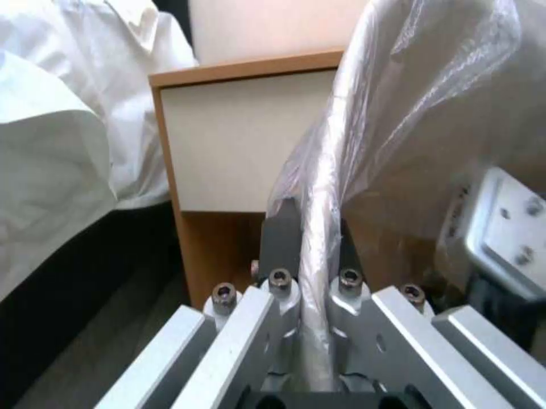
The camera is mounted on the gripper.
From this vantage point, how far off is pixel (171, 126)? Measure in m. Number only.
0.422

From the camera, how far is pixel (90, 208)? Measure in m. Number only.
0.338

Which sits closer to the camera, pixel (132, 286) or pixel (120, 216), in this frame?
pixel (120, 216)

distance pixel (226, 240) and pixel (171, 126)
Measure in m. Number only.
0.268

